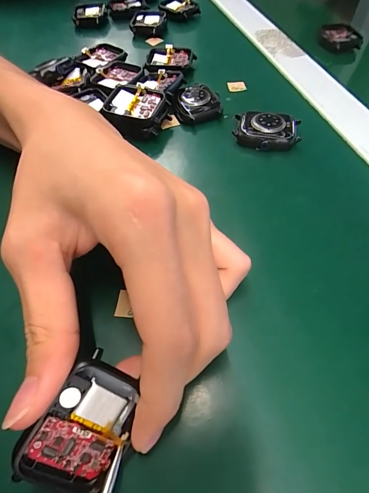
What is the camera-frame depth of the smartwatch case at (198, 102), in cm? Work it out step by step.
Edge pixels: (173, 104), (221, 105)
Actual size parallel to the image plane: about 4.0 cm
Size in pixels = sqrt((221 - 173)^2 + (105 - 104)^2) = 48 px
Focal length: about 300 px
Depth = focal length * actual size / size in pixels = 300 * 4.0 / 48 = 25.0 cm
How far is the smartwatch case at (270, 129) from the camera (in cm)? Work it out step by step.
Edge pixels: (232, 132), (301, 139)
Actual size parallel to the image plane: about 5.2 cm
Size in pixels = sqrt((301 - 232)^2 + (139 - 132)^2) = 69 px
Depth = focal length * actual size / size in pixels = 300 * 5.2 / 69 = 22.6 cm
